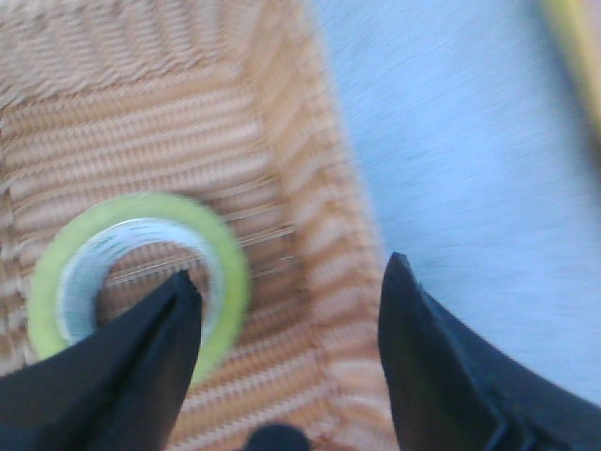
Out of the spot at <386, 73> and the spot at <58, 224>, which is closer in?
spot at <58, 224>

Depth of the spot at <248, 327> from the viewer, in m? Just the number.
0.294

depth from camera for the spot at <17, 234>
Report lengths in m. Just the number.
0.291

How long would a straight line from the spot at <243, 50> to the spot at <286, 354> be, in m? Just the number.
0.209

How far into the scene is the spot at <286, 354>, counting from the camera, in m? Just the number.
0.294

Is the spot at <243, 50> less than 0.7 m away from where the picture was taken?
Yes

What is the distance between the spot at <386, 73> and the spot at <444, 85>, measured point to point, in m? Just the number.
0.047

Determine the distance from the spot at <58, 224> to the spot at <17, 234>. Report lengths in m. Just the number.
0.025

